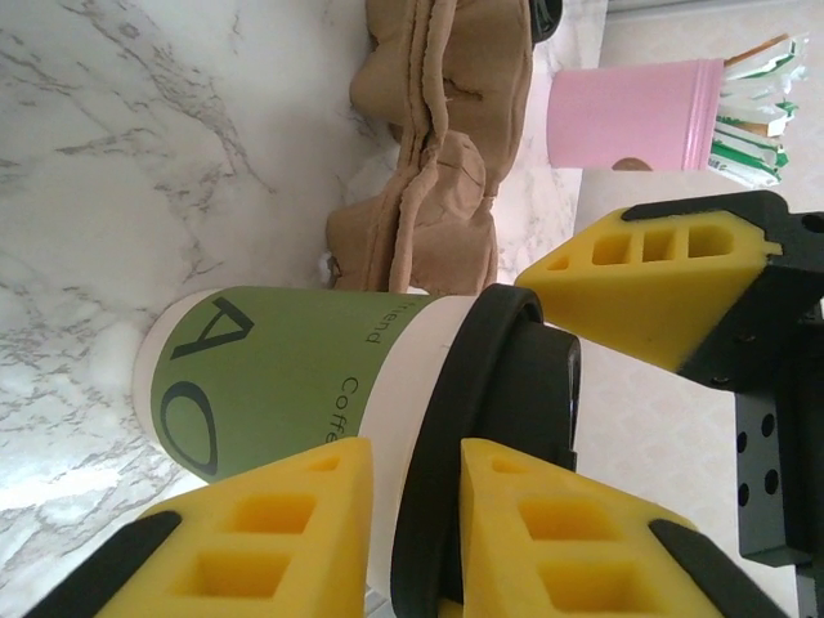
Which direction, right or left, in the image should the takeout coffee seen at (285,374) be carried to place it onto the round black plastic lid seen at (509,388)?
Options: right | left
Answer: right
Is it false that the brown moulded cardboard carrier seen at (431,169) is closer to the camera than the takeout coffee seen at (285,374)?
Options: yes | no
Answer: yes
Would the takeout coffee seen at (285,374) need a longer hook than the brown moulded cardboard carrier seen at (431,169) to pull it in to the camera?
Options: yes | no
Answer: no
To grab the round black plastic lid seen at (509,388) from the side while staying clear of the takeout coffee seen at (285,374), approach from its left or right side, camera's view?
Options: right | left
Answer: right
